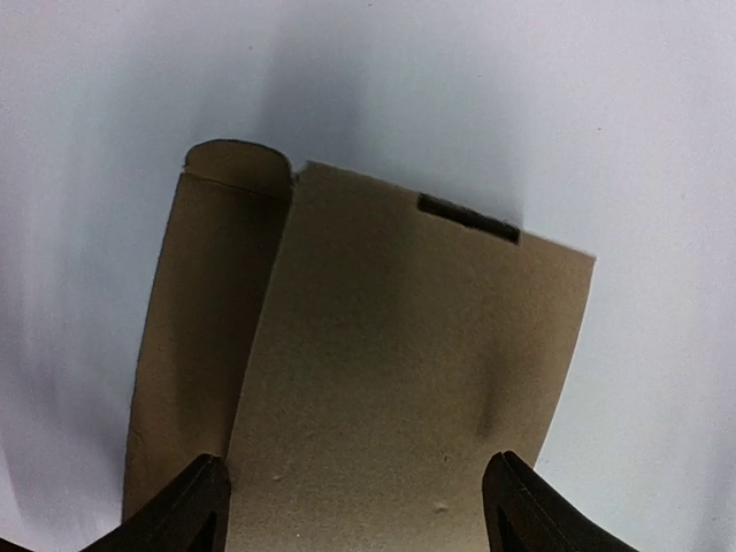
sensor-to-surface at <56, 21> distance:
13.6 cm.
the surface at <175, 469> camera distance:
14.8 cm.
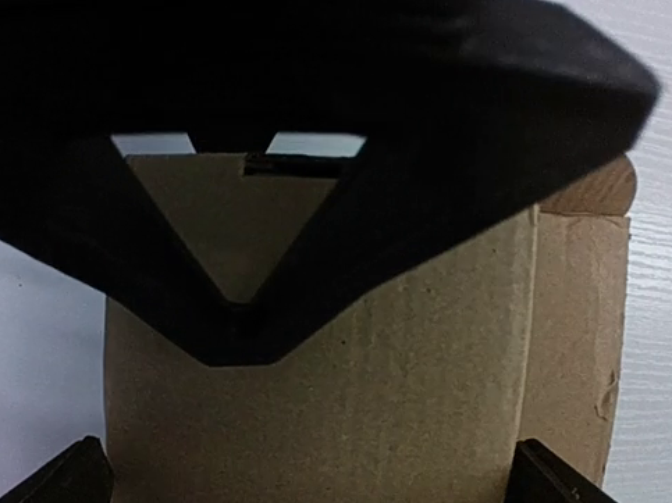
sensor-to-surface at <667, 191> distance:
13.8 cm.
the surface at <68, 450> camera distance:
8.3 cm.
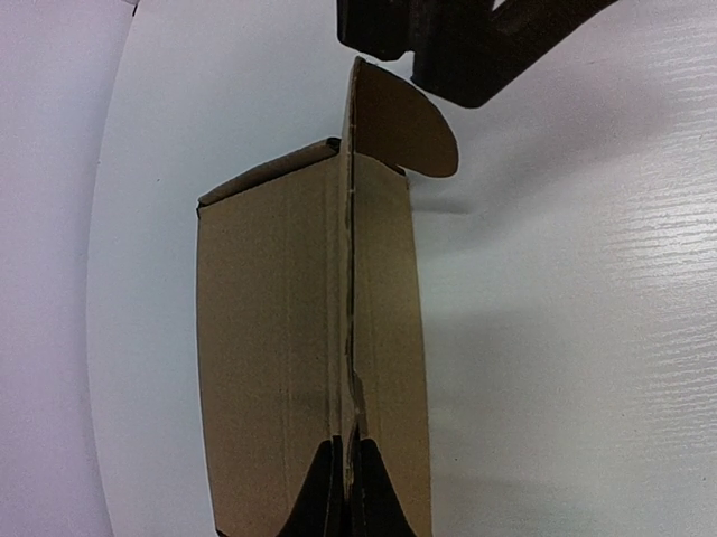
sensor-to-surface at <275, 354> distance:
13.7 cm.
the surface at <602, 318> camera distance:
11.6 cm.
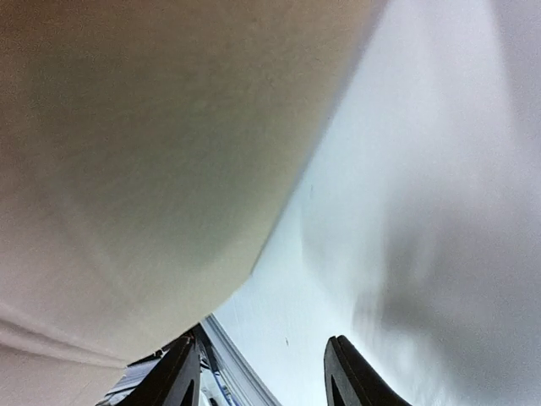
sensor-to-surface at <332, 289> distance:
11.4 cm.
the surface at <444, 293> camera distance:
6.7 cm.
